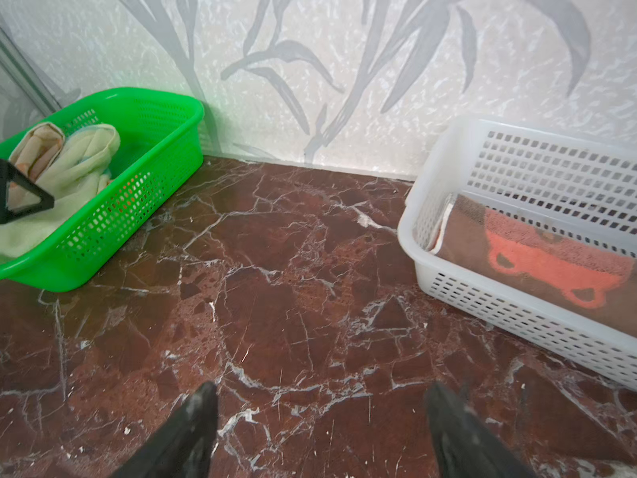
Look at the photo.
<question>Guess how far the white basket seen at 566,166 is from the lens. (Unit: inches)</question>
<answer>13.8 inches</answer>
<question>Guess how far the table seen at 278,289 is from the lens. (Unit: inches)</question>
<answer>13.9 inches</answer>
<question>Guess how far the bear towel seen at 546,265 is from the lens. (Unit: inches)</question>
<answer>12.8 inches</answer>
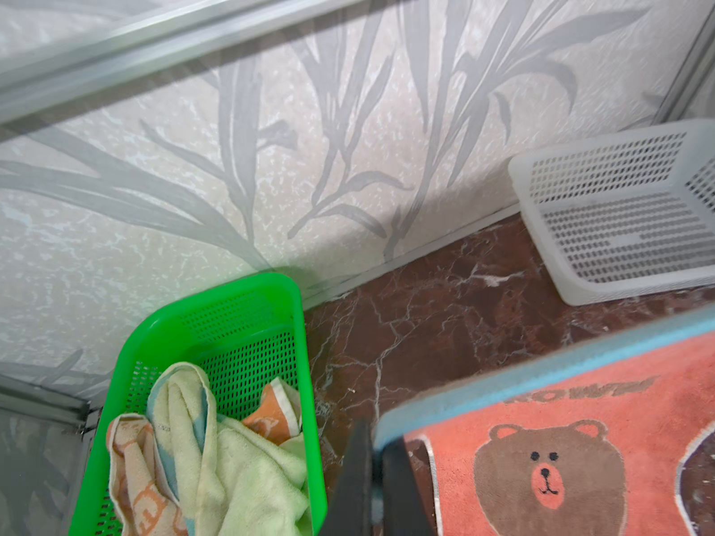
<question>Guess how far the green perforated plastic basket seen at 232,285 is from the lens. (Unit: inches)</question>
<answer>19.0 inches</answer>
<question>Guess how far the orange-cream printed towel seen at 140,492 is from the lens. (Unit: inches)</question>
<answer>13.7 inches</answer>
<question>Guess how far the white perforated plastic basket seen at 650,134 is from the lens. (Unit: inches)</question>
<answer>18.0 inches</answer>
